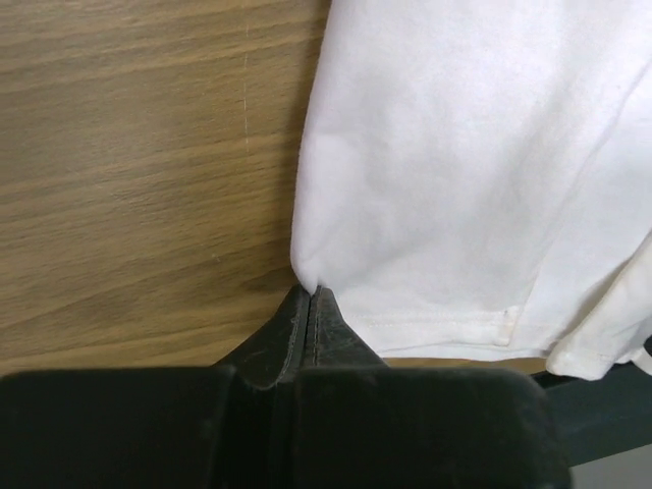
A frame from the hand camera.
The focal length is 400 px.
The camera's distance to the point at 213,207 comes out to 13.1 cm.
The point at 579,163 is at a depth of 14.0 cm.
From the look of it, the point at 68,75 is 10.2 cm from the camera.
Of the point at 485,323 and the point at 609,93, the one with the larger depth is the point at 485,323.
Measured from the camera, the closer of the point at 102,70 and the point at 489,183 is the point at 102,70.
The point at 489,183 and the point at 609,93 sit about 4.5 cm from each other.
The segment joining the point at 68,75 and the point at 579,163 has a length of 16.1 cm.
